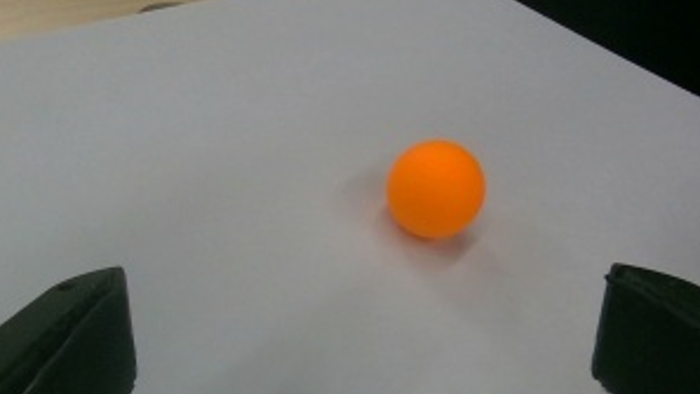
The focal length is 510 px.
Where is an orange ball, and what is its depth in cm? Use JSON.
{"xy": [435, 179], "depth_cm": 19.5}
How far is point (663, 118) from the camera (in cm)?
33.0
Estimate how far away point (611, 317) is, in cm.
7.7
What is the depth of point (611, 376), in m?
0.077
